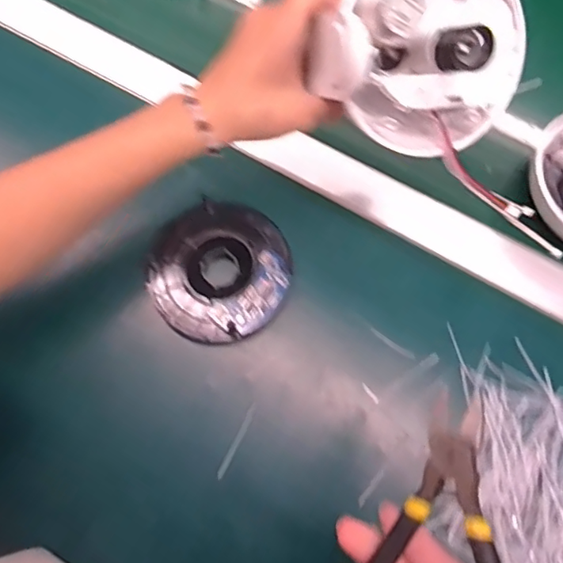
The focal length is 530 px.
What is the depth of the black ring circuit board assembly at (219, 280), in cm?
38.8
